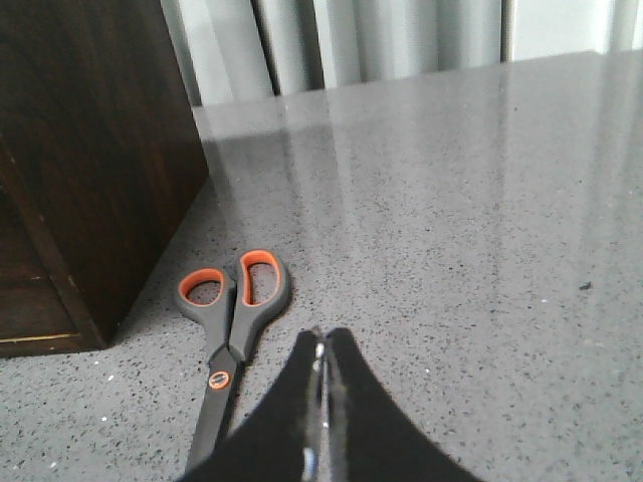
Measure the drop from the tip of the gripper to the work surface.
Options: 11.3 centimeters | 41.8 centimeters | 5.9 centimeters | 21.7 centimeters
11.3 centimeters
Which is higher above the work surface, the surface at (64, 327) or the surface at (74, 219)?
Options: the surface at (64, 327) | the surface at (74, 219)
the surface at (74, 219)
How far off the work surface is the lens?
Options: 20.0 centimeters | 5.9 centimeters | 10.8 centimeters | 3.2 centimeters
20.0 centimeters
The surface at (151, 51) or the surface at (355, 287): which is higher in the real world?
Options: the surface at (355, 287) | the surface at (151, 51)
the surface at (151, 51)
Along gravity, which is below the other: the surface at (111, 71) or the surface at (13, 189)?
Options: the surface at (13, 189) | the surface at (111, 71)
the surface at (13, 189)
